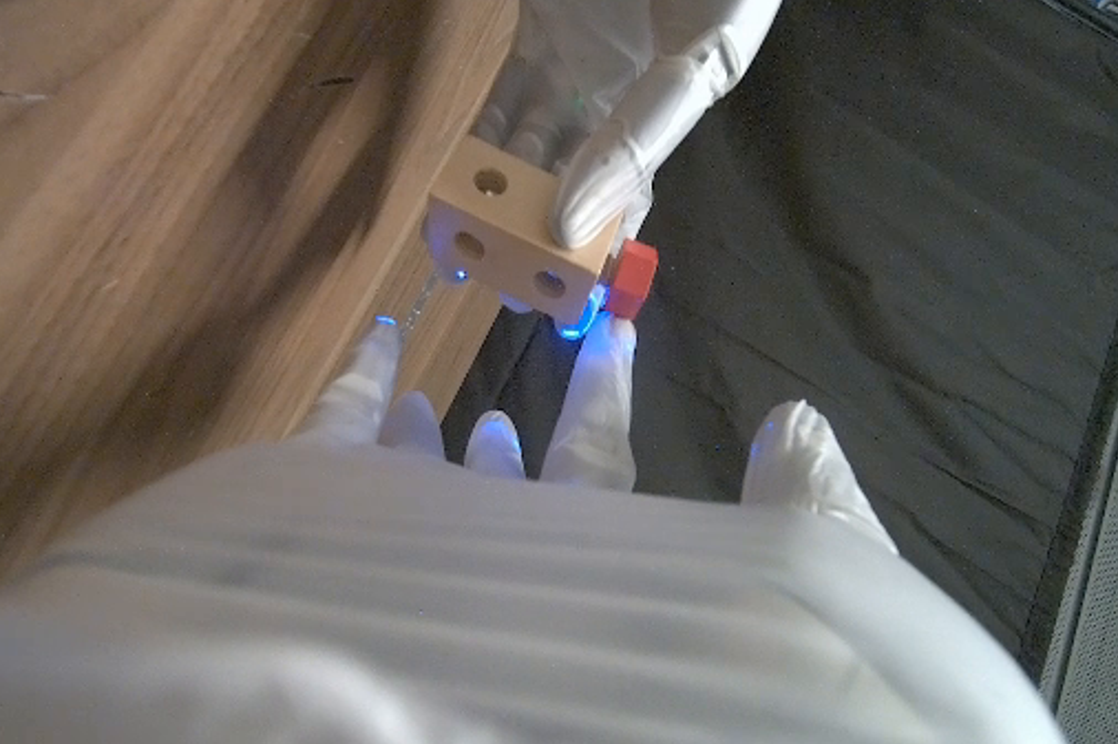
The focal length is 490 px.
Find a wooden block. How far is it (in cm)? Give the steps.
Position in the image: (493, 193)
Endpoints: (432, 187), (602, 271)
Span in pixels = √((602 − 432)² + (271 − 187)²) = 190 px
True span ≈ 5.6 cm
Depth = focal length × true span / span in pixels = 490 × 5.6 / 190 = 14.4 cm
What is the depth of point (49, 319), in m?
0.142
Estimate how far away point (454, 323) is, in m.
0.498
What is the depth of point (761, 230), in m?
0.698
